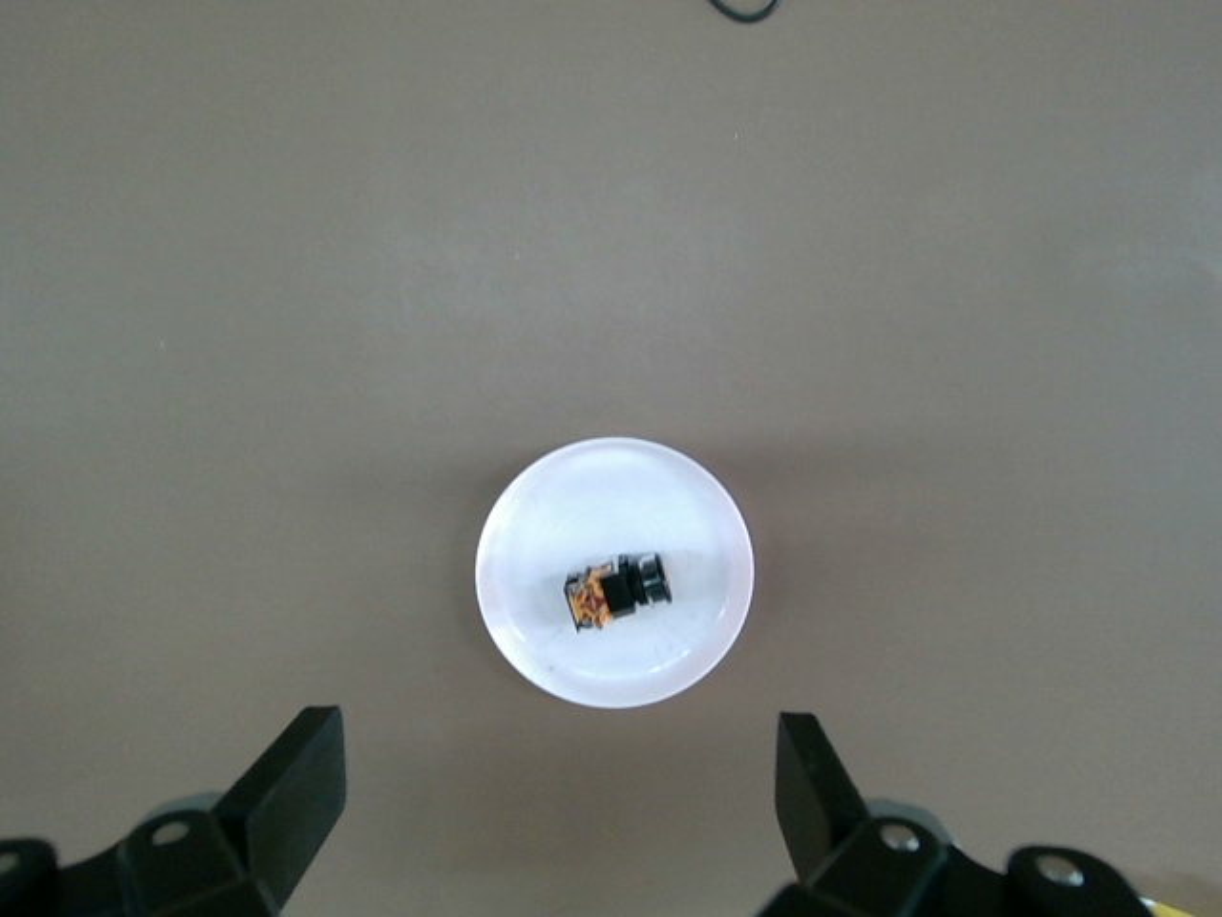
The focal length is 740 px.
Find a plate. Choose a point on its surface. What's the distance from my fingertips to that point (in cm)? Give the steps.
Where the fingertips would meet: pixel (567, 730), depth ≈ 16.4 cm
Plate: pixel (596, 501), depth ≈ 49.8 cm
Forward = object depth − fingertip depth = 49.8 − 16.4 = 33.4 cm
Right of the fingertips ≈ -0.2 cm
Down from the fingertips ≈ -3.3 cm
Total distance = √(forward² + right² + down²) = √(33.4² + (-0.2)² + (-3.3)²) = 33.6 cm
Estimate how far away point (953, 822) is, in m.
0.540
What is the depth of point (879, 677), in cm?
52.3
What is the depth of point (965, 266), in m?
0.484
